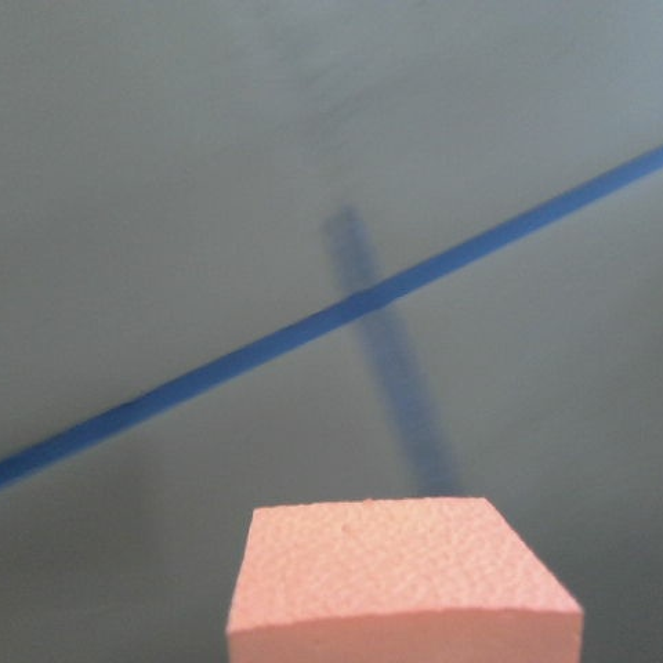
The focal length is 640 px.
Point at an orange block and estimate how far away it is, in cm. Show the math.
Position in the image: (376, 580)
Opposite edges: (238, 580), (557, 580)
Span in pixels = 557 - 238 = 319 px
Physical span ~ 6.4 cm
Distance from the camera = focal length * physical span / span in pixels = 640 * 6.4 / 319 = 12.8 cm
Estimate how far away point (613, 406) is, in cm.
30.3
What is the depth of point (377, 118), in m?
0.317
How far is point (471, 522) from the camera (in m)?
0.152
